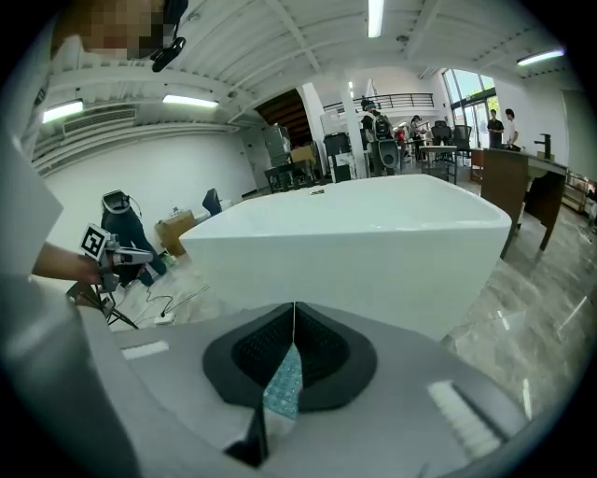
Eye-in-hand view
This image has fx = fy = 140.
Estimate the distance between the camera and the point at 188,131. 2.58 meters.
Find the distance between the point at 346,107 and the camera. 2.21 meters.
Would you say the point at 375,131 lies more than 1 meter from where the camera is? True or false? True.
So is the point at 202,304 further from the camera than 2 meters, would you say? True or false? False.
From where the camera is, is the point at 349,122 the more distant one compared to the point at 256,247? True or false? True.
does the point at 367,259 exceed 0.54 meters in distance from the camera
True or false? False.
